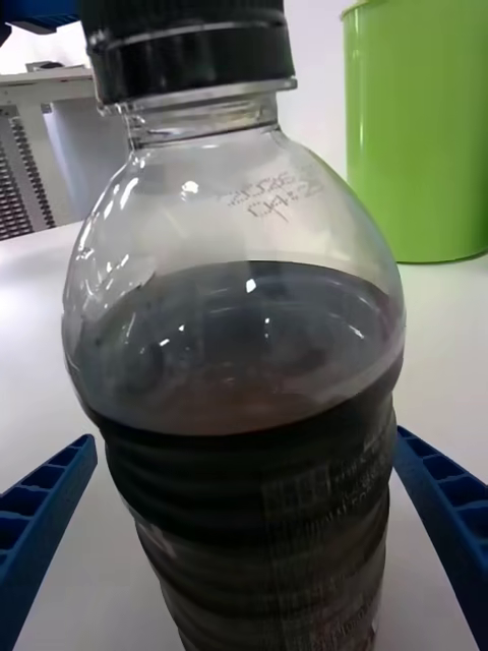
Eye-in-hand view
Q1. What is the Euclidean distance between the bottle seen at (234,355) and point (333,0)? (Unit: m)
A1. about 0.725 metres

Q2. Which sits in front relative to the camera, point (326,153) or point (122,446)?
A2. point (122,446)

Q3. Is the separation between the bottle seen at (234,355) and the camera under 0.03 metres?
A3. no

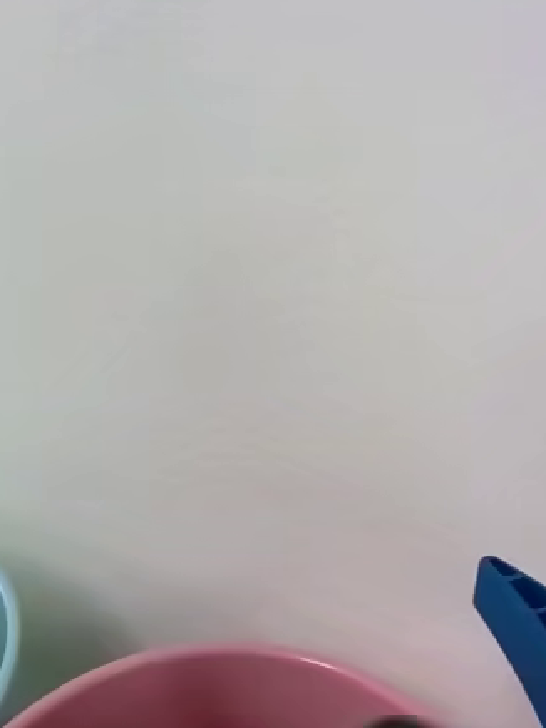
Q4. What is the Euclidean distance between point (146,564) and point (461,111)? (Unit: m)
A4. about 0.228 metres

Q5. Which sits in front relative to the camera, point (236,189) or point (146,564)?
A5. point (236,189)

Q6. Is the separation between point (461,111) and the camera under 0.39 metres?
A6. yes

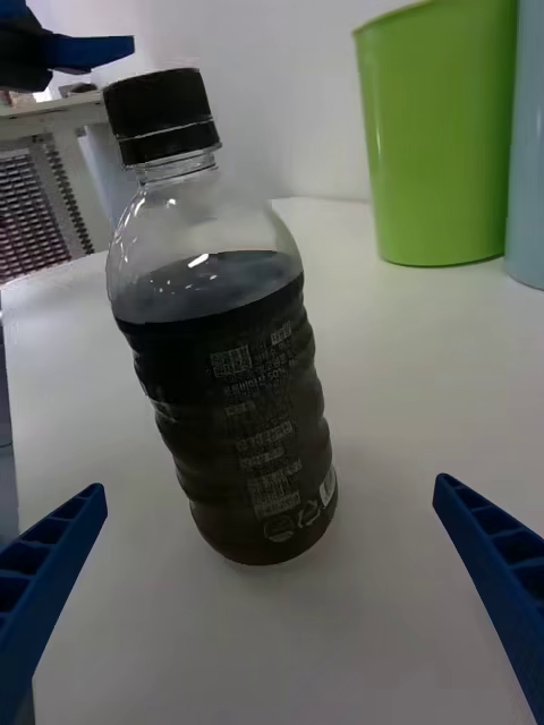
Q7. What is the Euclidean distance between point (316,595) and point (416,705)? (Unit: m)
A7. about 0.048 metres

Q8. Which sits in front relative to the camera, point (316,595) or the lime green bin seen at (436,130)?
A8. point (316,595)

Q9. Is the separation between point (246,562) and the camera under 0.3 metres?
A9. yes

